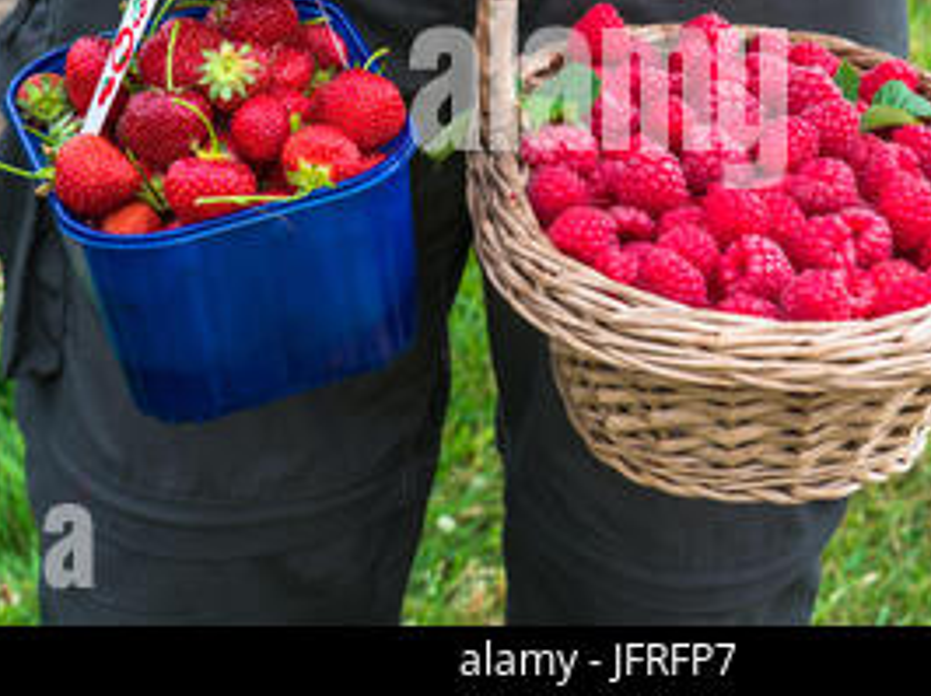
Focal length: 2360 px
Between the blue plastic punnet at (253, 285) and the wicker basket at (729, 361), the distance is 20.2 centimeters.
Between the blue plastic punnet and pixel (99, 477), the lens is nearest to the blue plastic punnet.
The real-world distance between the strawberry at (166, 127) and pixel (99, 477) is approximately 22.4 centimeters.
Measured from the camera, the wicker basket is 95.7 centimeters away.
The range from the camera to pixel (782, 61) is 110.0 centimeters.
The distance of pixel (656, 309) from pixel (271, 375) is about 17.5 centimeters.
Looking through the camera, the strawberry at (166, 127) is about 100.3 centimeters away.
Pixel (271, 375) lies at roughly 102.4 centimeters from the camera.
